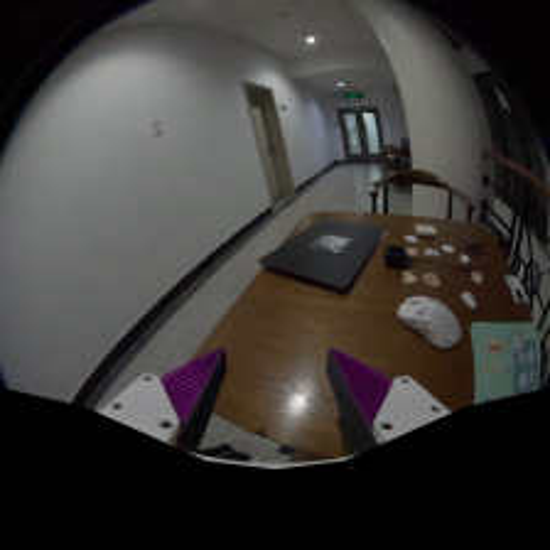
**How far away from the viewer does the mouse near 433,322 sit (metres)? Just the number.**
0.247

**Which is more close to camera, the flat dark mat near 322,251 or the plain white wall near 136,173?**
flat dark mat

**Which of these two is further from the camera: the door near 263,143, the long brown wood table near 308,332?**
door

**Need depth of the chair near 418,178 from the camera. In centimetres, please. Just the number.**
104.2

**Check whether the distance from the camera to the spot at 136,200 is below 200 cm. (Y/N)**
Y.

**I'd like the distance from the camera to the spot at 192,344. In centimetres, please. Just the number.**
145.0

